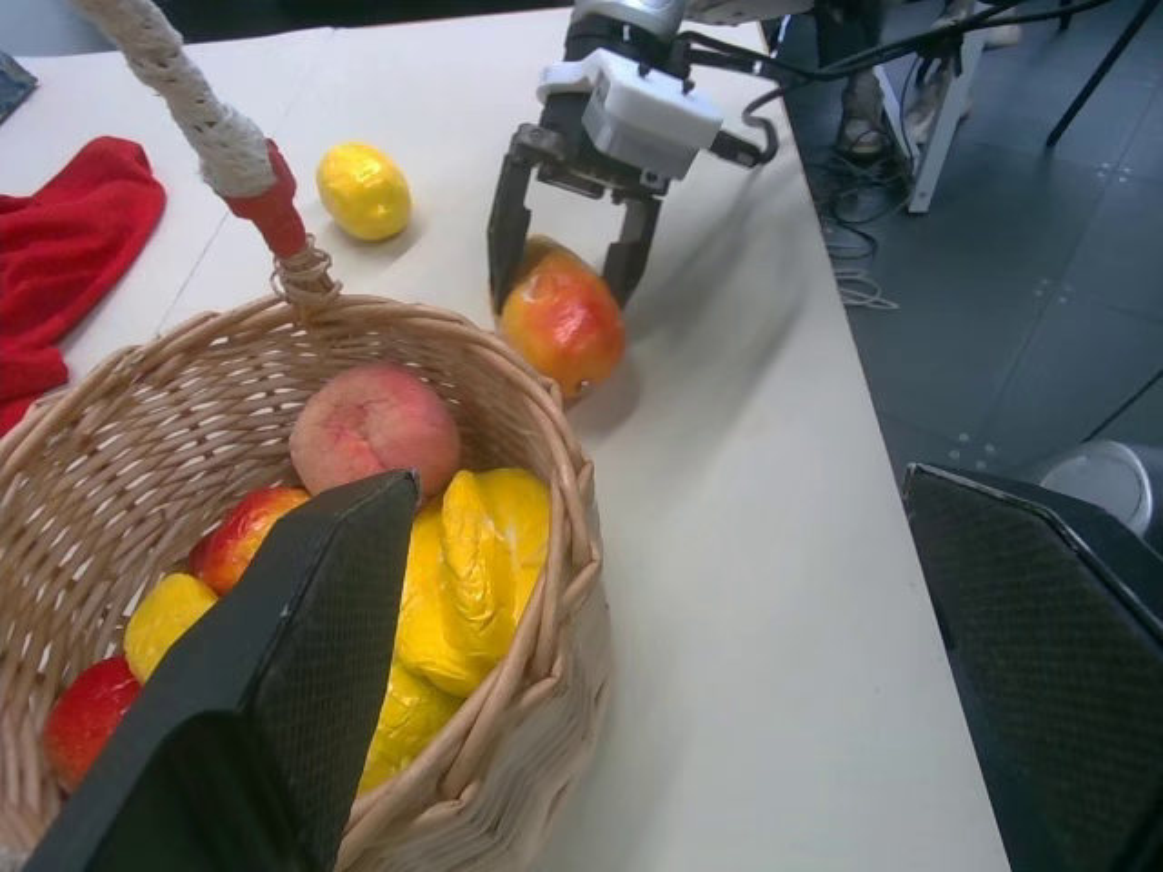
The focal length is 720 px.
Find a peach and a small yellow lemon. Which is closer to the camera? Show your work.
Peach: pixel (373, 422), depth: about 27.0 cm
Small yellow lemon: pixel (366, 195), depth: about 43.7 cm
Depths: 27.0 < 43.7
Closer: peach
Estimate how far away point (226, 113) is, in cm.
19.6
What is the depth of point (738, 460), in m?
0.333
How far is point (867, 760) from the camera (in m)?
0.250
